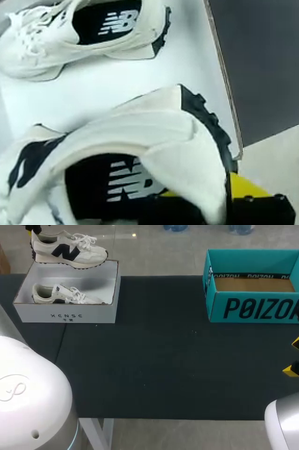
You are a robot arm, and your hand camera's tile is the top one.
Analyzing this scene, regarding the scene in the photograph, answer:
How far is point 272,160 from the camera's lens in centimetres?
120.2

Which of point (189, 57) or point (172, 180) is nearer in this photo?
point (172, 180)

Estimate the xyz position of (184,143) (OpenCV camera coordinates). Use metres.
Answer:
(0.015, 0.014, 0.099)

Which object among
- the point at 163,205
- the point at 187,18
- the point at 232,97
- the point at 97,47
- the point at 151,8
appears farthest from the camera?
the point at 232,97

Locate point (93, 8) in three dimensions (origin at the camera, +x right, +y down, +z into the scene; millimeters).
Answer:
(-88, -141, 281)

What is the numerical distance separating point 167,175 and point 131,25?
24.1cm

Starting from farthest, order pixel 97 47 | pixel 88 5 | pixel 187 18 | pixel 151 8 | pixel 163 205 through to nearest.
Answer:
pixel 187 18, pixel 88 5, pixel 97 47, pixel 151 8, pixel 163 205

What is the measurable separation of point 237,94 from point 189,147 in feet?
0.931

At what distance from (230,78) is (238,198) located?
292mm

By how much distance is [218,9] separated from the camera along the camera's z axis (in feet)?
1.057

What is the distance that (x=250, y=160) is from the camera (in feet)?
3.942

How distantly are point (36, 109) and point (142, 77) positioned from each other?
0.647 ft

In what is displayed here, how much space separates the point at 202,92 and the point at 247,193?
0.859 ft

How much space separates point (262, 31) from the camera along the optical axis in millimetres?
326

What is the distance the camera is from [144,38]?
0.249m

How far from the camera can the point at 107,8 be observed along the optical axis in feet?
0.922

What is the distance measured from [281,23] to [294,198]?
1.462 meters

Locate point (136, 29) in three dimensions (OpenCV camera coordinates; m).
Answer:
(-0.018, -0.090, 0.231)

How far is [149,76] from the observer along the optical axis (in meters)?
0.338

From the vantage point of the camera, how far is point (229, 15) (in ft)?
1.060

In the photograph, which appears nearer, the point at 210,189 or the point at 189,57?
the point at 210,189

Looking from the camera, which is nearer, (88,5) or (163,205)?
(163,205)

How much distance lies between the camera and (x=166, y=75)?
338 millimetres
